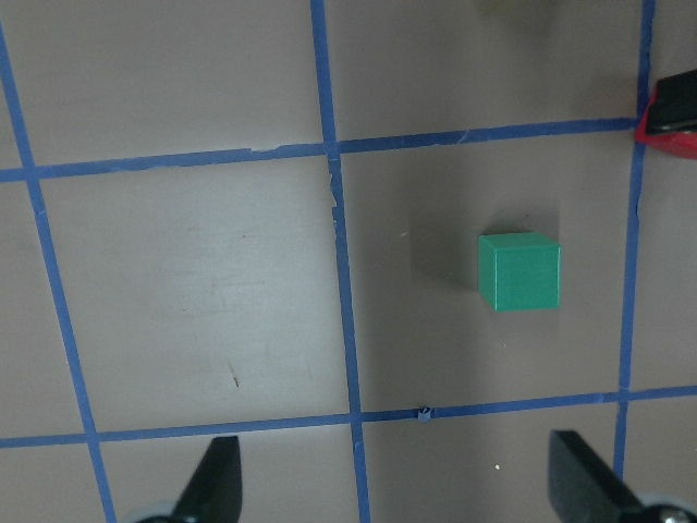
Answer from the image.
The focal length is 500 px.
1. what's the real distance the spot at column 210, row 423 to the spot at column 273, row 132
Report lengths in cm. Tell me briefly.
It's about 26.4 centimeters.
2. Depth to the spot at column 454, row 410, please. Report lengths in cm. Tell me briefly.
Estimated at 45.5 centimeters.
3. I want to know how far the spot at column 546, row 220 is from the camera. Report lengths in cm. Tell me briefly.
Somewhere near 41.2 centimeters.
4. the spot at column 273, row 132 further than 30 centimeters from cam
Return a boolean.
True
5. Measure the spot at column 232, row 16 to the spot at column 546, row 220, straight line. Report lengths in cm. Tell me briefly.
About 28.9 centimeters.
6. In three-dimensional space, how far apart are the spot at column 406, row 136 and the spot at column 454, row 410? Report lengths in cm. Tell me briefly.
It's about 24.4 centimeters.
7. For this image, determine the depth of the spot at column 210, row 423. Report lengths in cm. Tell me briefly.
Depth: 45.7 centimeters.
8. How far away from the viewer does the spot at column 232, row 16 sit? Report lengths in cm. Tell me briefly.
37.1 centimeters from the camera.
